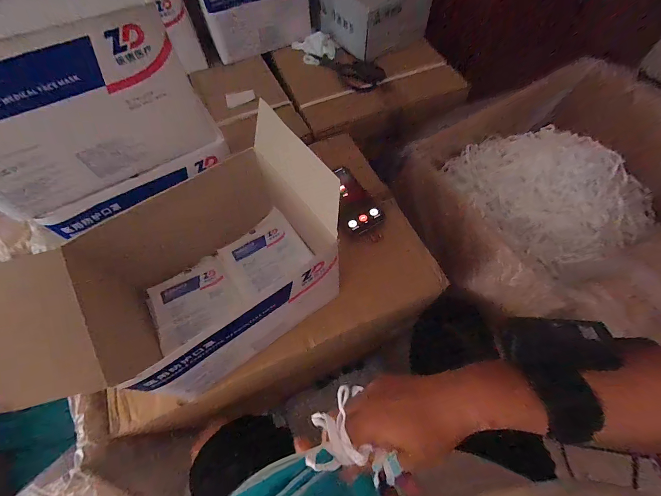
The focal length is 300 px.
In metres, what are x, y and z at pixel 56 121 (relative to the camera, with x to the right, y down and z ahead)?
(-0.272, -0.126, 0.299)

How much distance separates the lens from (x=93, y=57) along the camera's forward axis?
0.924 ft

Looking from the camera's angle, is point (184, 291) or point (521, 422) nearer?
point (521, 422)

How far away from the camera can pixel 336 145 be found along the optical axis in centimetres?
66.9

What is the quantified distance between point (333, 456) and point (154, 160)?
40.2cm

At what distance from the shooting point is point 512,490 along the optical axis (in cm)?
23.7

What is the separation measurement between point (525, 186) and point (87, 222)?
0.794 metres

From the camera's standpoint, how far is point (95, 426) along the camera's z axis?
41.0 centimetres

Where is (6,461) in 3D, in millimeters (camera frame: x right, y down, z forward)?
(-755, 497, 702)

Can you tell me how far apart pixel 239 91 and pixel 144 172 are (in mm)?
456

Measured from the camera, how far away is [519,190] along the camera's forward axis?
25.61 inches

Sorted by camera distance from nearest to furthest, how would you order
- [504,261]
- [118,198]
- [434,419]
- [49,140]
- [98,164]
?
[434,419], [49,140], [98,164], [118,198], [504,261]

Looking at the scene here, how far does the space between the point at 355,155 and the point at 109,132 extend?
0.435 m

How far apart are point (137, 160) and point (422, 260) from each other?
0.447m

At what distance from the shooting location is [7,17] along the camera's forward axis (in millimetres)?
234

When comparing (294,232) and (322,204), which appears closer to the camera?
(322,204)

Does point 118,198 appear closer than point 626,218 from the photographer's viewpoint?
Yes

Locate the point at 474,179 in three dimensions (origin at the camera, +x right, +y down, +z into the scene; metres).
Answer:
(0.336, -0.159, 0.703)

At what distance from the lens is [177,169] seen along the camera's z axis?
42.7 centimetres

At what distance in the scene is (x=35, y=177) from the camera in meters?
0.336

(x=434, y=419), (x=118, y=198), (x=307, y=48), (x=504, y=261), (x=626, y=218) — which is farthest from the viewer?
(x=307, y=48)

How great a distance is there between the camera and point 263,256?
50.7cm

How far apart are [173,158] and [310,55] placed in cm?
58.6
